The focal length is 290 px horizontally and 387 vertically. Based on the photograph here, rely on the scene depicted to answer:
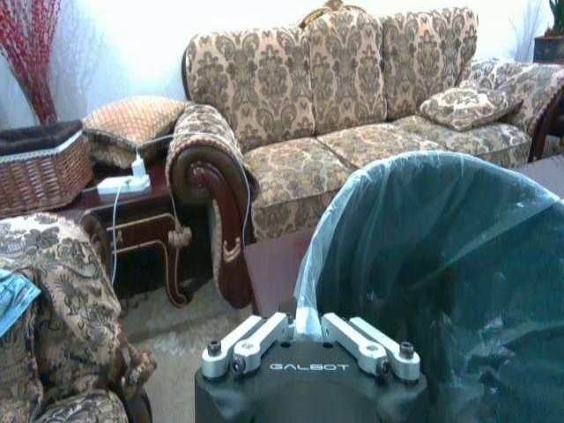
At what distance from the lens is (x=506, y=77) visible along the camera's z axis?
1807 millimetres

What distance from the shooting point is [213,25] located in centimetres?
187.5

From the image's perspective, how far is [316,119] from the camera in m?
1.876

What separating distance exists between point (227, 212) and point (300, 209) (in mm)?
338

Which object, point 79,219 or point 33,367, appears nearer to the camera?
point 33,367

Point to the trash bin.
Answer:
(440,282)

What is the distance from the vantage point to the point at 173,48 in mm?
1852

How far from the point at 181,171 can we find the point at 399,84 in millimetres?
1549

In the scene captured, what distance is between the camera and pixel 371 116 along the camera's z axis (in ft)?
6.448

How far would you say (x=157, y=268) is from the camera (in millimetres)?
1523

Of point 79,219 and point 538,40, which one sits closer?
point 79,219

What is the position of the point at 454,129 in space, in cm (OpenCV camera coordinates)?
(100.0, -37.8, 169.1)

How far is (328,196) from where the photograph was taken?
1367 millimetres

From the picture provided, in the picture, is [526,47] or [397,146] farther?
[526,47]

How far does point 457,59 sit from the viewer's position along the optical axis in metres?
2.044

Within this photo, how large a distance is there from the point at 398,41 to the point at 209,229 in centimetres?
156.3

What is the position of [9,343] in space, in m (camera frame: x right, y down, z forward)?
(-0.549, 0.193, 0.568)

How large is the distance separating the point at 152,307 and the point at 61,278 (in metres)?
0.944
